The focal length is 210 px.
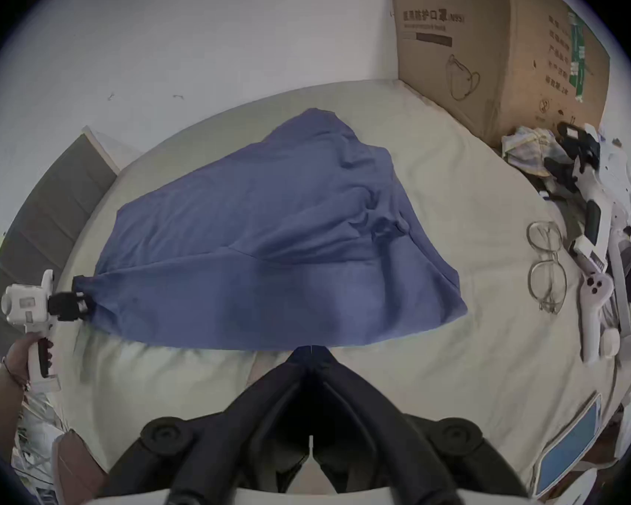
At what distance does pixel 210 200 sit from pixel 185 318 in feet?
0.614

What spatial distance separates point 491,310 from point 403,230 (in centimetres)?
13.1

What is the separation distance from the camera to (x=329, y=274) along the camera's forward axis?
7.91 inches

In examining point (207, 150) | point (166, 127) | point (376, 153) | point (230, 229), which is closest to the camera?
point (230, 229)

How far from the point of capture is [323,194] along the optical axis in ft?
0.871

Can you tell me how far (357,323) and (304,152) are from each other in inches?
10.84

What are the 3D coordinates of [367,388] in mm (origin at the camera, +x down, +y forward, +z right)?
(52, 68, 20)

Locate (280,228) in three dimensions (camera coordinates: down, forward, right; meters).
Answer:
(-0.027, 0.237, -0.039)

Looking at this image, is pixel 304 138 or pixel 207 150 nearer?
pixel 304 138

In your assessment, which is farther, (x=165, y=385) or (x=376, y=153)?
(x=376, y=153)

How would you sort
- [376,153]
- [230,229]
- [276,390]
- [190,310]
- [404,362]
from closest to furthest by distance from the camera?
[276,390] → [404,362] → [190,310] → [230,229] → [376,153]

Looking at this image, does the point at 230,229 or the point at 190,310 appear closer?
the point at 190,310

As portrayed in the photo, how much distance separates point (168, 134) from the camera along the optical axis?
2.495 feet

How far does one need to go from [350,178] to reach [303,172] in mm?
72

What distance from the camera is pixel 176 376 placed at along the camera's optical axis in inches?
7.07

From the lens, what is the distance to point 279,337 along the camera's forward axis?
0.183m

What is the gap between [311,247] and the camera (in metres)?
0.220

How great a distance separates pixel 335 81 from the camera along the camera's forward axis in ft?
2.213

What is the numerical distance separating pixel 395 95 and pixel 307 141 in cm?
41.1

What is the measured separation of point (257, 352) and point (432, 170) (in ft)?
1.130

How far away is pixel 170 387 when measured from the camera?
17.3cm

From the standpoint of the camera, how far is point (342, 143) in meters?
0.320

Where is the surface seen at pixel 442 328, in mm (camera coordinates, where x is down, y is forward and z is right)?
(70, 167, 120)
